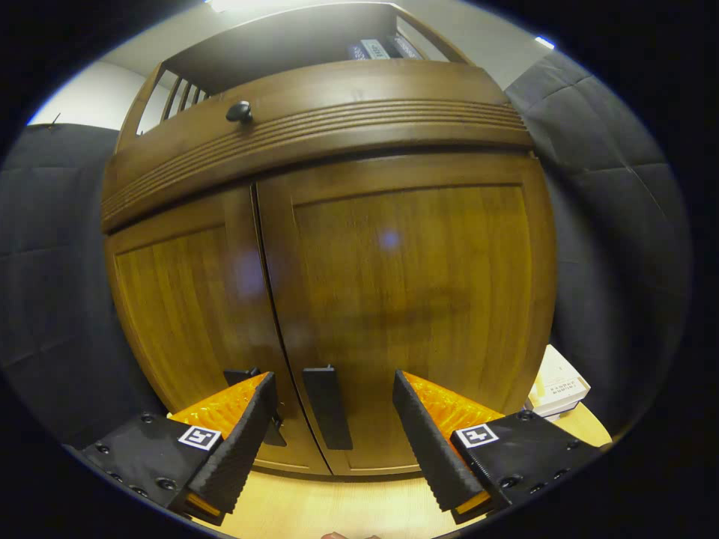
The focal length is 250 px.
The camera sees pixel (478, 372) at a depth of 200 mm.
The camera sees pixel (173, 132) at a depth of 165 mm.
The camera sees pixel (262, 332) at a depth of 198 mm.
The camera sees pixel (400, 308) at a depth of 189 mm.
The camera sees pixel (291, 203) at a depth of 176 mm.
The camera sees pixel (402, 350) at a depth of 197 mm.
